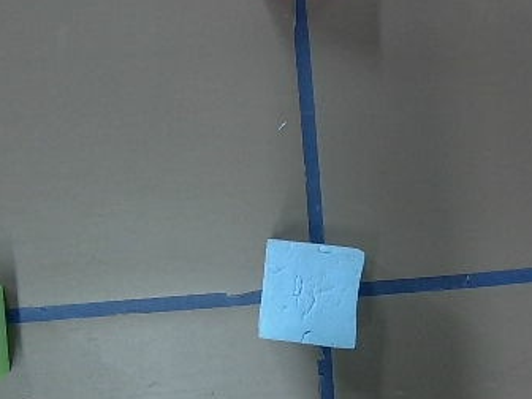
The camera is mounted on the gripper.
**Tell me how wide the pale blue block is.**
Probably around 5.8 cm.

